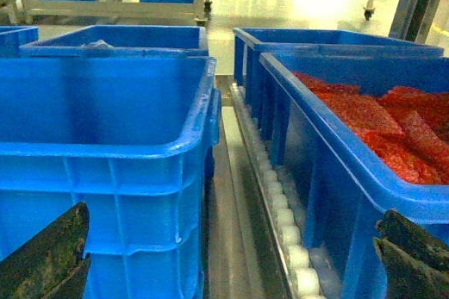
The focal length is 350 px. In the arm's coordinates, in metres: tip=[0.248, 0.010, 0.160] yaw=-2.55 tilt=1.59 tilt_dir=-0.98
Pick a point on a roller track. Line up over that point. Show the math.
Roller track: at (284, 223)
Spot straight below the gripper: below the image
Offset right in the image: about 0.101 m
Offset up in the image: about 0.251 m
Image right, in the arm's axes = (cos(yaw), sin(yaw)) = (cos(-2.55), sin(-2.55)) = (-0.830, -0.558)
Image up, in the arm's axes = (-sin(yaw), cos(yaw)) = (0.558, -0.830)
Move = offset right * image right + offset up * image up = 0.101 * (-0.830, -0.558) + 0.251 * (0.558, -0.830) = (0.056, -0.265) m
Target = tip + move = (0.248, 0.010) + (0.056, -0.265) = (0.304, -0.255) m
Length of the move = sqrt(0.056^2 + (-0.265)^2) = 0.271 m
Lined up already (within 0.02 m)? 0.271 >= 0.02, so no
